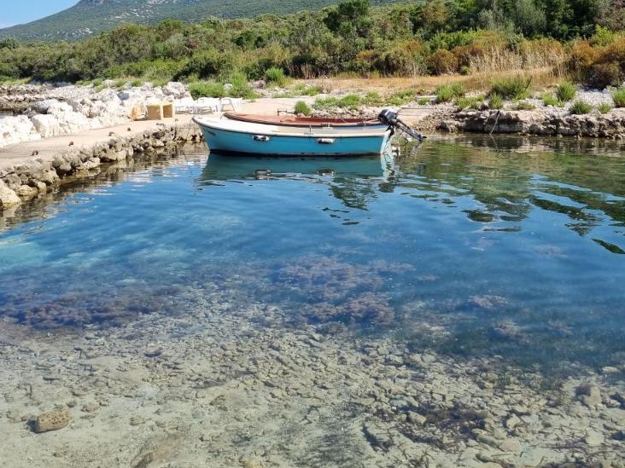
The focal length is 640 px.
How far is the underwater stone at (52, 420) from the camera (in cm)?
471.5
